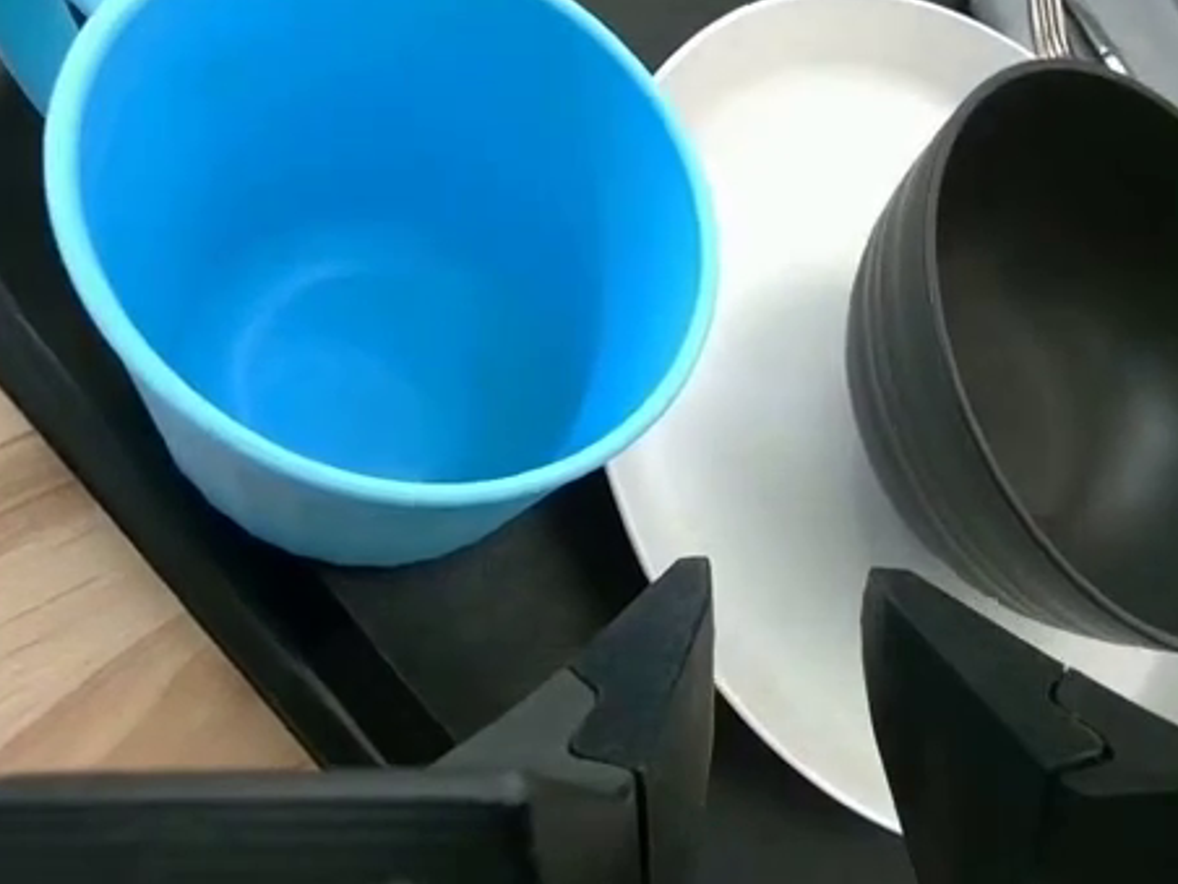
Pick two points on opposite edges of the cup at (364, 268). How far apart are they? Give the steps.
Real size ≈ 7.9 cm
Edges: (66, 268), (715, 268)
Size in the image = 715 - 66 = 649 px
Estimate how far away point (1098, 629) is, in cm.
18.2
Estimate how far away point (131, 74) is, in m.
0.105
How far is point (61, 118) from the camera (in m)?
0.092
